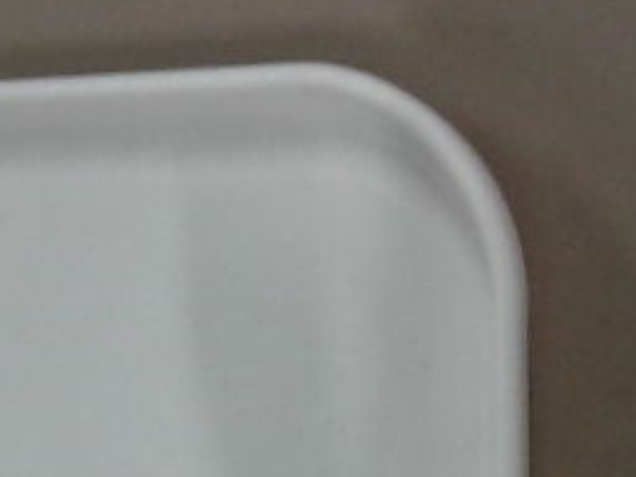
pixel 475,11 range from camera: 6.8 inches
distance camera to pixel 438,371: 6.9 inches
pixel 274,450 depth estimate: 7.6 inches
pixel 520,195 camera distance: 6.7 inches
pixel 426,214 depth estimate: 6.9 inches
